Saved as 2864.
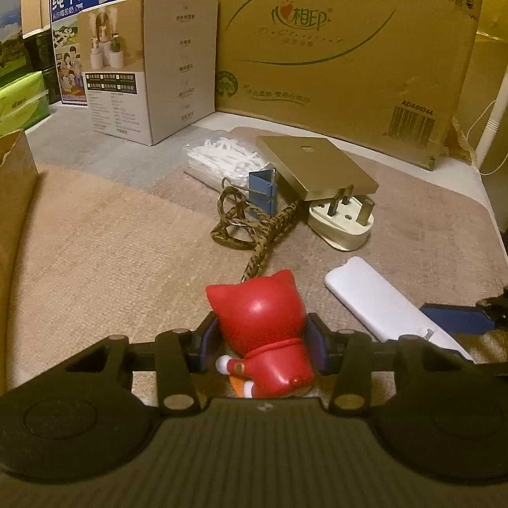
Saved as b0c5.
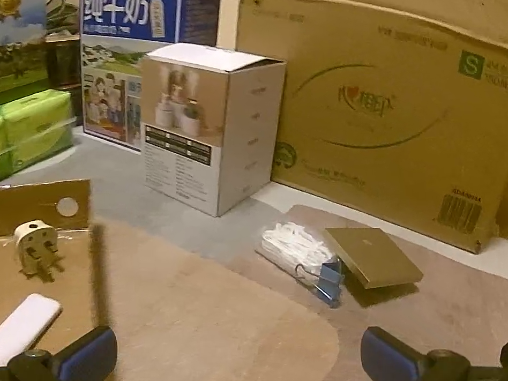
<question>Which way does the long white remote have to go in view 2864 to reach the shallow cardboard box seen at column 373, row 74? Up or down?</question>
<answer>up</answer>
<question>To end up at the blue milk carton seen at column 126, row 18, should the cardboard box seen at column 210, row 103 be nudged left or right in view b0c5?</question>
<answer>left</answer>
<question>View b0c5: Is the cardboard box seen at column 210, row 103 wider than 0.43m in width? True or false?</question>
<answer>false</answer>
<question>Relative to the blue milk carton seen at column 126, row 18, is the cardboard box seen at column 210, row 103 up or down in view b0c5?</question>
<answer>down</answer>
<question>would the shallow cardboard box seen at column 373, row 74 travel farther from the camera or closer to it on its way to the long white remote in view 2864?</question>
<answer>closer</answer>
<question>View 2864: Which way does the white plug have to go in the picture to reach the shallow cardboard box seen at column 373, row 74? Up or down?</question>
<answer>up</answer>
